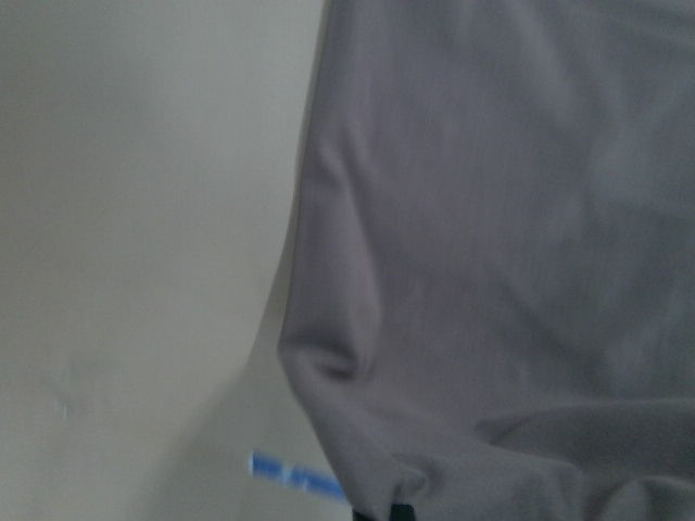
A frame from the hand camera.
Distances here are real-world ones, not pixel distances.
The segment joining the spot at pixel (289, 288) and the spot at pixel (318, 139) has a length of 8.4 centimetres.
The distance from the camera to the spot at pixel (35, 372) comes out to 26.7 centimetres.
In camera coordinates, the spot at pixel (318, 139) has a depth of 27.9 centimetres.
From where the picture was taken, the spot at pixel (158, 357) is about 27.5 centimetres away.
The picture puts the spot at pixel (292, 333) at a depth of 27.4 centimetres.
